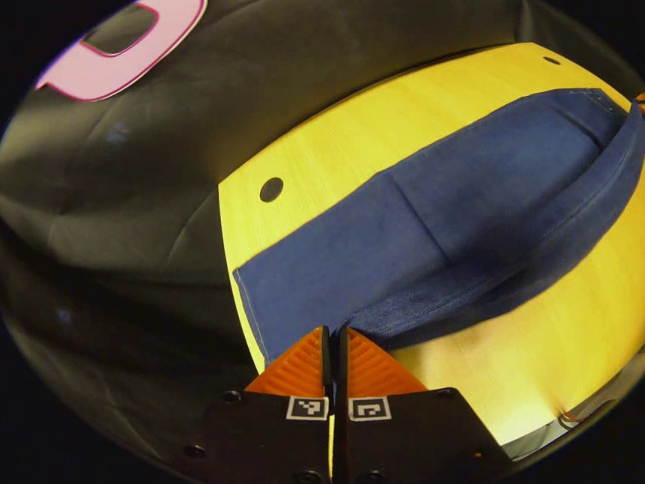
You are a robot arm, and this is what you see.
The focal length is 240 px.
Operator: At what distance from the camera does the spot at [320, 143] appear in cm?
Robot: 43.0
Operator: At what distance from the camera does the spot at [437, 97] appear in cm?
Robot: 33.5
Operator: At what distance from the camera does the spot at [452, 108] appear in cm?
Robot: 31.3
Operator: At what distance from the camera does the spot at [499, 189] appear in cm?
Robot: 22.4
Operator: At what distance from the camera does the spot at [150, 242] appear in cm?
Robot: 58.6
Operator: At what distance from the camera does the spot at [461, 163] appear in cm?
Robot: 25.9
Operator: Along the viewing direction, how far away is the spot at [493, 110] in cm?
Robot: 26.3
